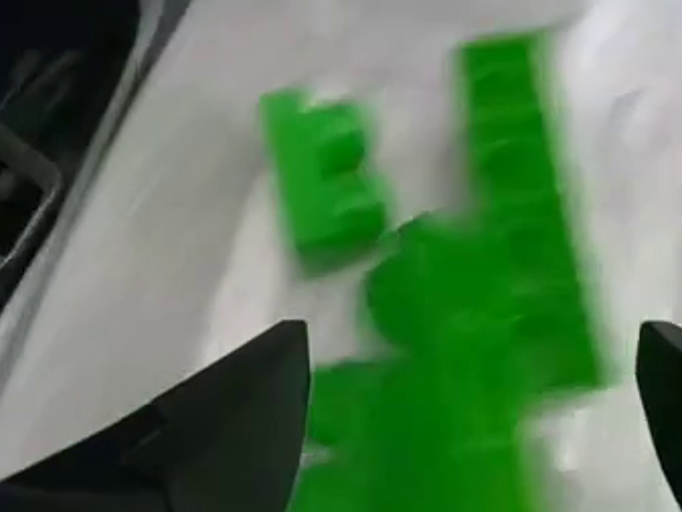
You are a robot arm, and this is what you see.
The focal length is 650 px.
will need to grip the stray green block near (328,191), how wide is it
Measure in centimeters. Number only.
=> 3.1
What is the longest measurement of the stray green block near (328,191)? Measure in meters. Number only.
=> 0.056
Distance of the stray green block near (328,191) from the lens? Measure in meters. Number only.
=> 0.229
